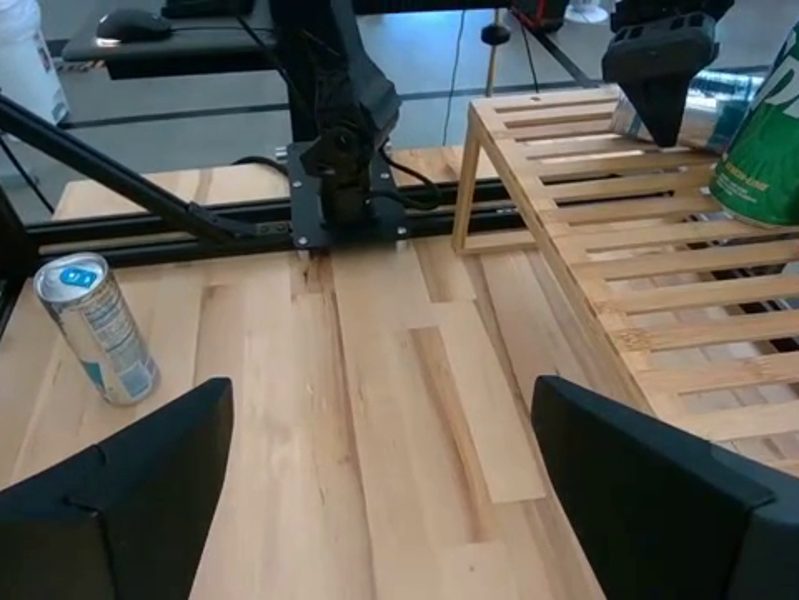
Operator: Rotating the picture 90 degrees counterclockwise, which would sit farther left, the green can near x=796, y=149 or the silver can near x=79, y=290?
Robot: the green can
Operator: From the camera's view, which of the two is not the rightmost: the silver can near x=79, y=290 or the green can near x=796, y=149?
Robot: the silver can
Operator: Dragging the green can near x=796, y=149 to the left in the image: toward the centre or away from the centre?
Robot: toward the centre
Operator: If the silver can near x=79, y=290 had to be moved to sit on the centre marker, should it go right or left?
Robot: right
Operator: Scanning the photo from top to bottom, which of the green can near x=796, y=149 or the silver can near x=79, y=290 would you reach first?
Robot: the green can
